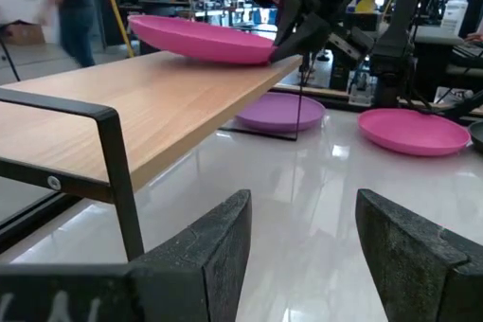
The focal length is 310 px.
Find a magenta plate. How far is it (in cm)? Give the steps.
Location: (200, 41)
Edge pixels: (131, 28), (270, 54)
Apparent size = sqrt((270 - 131)^2 + (54 - 28)^2) = 141 px
Actual size ≈ 15.8 cm
Distance from the camera = focal length * actual size / apparent size = 310 * 15.8 / 141 = 34.7 cm
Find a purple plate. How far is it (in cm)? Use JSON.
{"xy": [277, 105], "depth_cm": 68.0}
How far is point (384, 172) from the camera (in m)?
0.47
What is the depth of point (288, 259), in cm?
30.8
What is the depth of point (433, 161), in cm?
50.6
